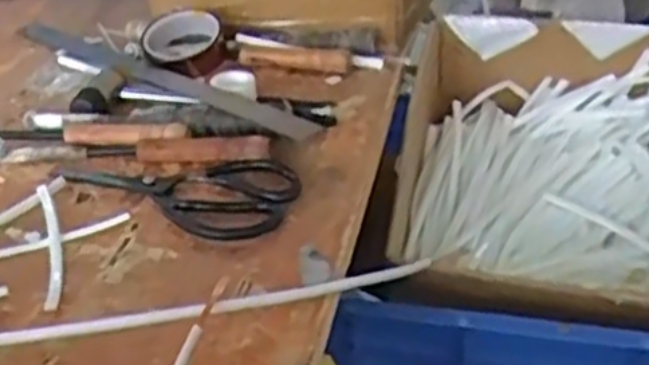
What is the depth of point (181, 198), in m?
0.774
